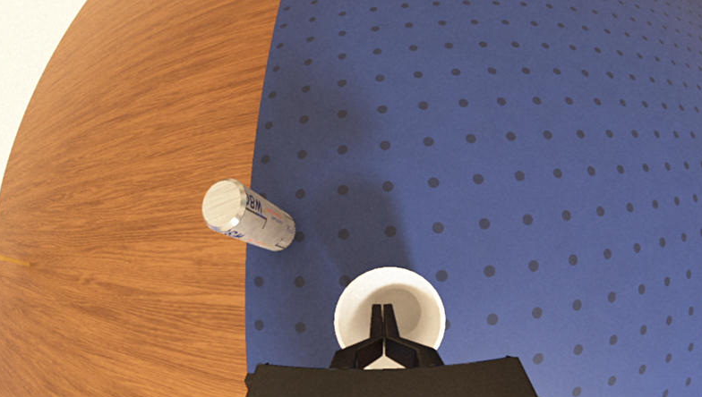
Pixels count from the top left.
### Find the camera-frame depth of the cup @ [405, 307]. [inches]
Roughly 13 inches from the viewpoint.

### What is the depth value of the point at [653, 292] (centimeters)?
I'd say 27 centimeters.

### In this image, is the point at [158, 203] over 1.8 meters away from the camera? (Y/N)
N.

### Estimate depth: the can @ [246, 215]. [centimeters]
Around 28 centimeters.

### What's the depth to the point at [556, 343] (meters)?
Its depth is about 0.29 meters.

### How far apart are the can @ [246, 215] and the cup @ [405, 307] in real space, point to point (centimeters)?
Approximately 20 centimeters.

